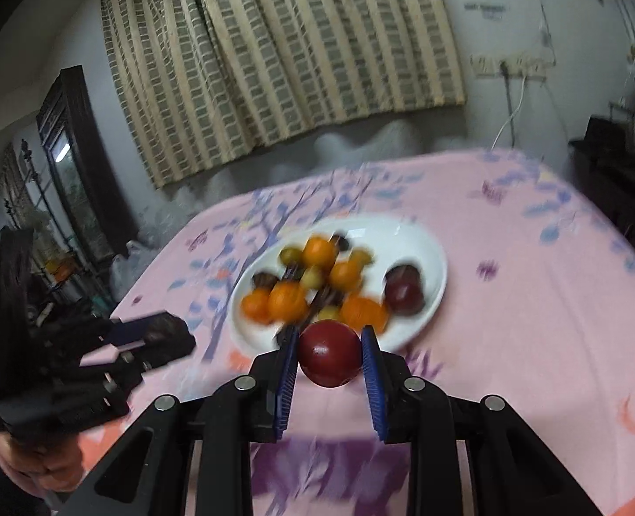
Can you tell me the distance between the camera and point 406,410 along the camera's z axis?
6.7cm

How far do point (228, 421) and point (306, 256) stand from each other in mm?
247

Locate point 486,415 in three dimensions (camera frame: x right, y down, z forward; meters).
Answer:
(0.047, 0.044, 0.055)

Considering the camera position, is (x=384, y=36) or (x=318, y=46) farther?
(x=318, y=46)

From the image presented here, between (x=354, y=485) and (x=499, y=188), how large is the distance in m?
0.474

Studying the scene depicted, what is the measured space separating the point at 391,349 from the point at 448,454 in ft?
0.521

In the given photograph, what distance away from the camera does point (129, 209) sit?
1.385 meters

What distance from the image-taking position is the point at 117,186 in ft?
4.211

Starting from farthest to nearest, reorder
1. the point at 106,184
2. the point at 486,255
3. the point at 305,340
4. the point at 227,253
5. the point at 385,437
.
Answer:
the point at 106,184 → the point at 227,253 → the point at 486,255 → the point at 305,340 → the point at 385,437

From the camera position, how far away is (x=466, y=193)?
1.321 feet

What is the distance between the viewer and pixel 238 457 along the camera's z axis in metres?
0.050

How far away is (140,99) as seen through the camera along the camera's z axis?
90.8 cm

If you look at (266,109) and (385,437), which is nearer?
(385,437)

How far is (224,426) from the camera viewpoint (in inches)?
2.31

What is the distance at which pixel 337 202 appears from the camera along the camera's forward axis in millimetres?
501

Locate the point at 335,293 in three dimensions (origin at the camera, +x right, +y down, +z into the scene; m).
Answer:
(0.018, 0.036, 0.274)

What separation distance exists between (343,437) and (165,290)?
1.377 feet

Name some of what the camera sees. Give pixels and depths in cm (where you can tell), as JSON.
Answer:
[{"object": "dark cabinet", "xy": [73, 163]}, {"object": "red plum", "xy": [329, 353], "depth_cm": 11.2}, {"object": "striped curtain", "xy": [284, 62], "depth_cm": 77.6}]
